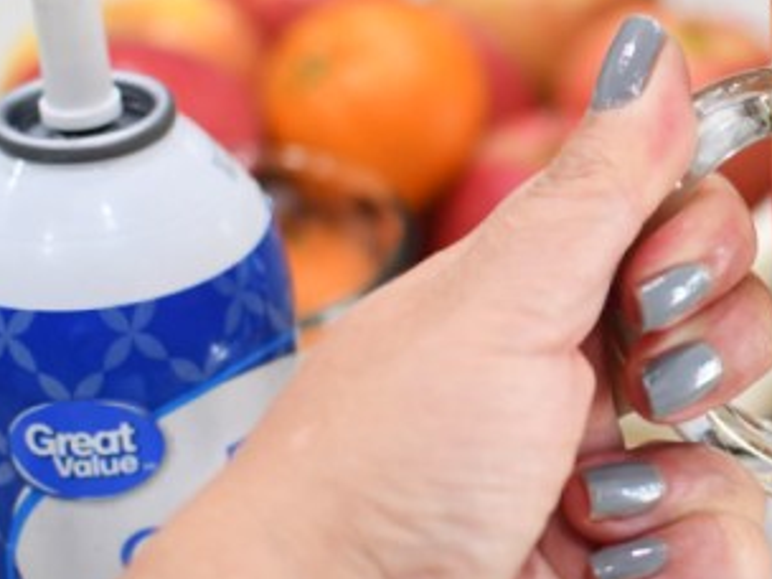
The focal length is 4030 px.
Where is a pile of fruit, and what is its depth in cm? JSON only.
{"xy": [412, 57], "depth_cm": 115.5}
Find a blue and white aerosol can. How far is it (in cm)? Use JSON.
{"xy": [82, 326], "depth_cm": 88.9}
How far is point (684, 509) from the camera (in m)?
0.855
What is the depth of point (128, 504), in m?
0.914
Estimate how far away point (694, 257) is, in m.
0.823
